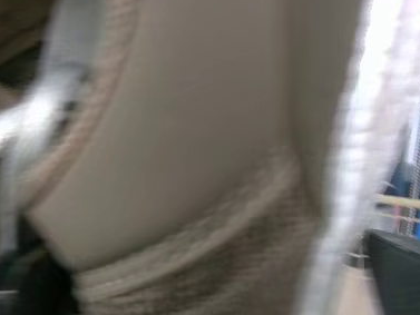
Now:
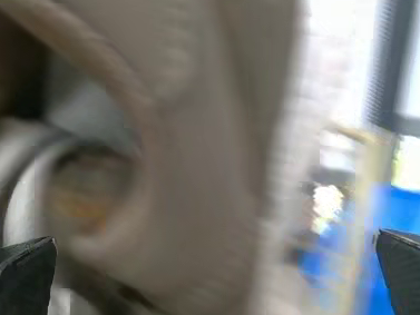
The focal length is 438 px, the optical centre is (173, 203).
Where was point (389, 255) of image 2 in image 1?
on the gripper
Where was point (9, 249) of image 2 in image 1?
on the gripper
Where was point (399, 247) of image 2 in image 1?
on the gripper
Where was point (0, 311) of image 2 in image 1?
on the gripper
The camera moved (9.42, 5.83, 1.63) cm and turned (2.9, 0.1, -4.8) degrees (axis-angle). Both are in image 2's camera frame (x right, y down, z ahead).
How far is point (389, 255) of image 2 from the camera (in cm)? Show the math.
Same point in image 1: it moves with the camera, so can't triangulate
Depth: about 9.6 cm
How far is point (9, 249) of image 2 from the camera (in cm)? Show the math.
Same point in image 1: it moves with the camera, so can't triangulate
Depth: about 8.6 cm
